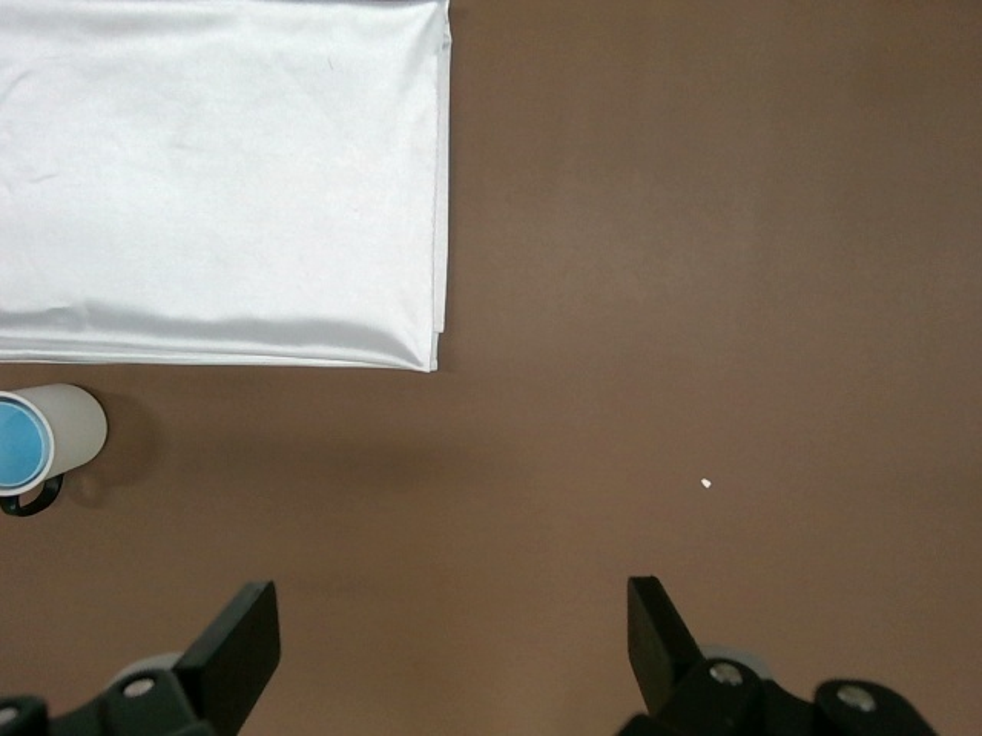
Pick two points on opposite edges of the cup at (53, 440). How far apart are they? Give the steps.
True span ≈ 11.2 cm
Edges: (53, 385), (53, 502)
Span in pixels = 502 − 385 = 117 px
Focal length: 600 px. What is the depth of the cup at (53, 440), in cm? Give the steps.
Distance = focal length × true span / span in pixels = 600 × 11.2 / 117 = 57.4 cm
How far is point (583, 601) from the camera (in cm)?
62.8
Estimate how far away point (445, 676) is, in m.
0.637
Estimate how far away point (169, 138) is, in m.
0.576
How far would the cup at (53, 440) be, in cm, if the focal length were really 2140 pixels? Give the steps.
Distance = focal length × true span / span in pixels = 2140 × 11.2 / 117 = 204.9 cm
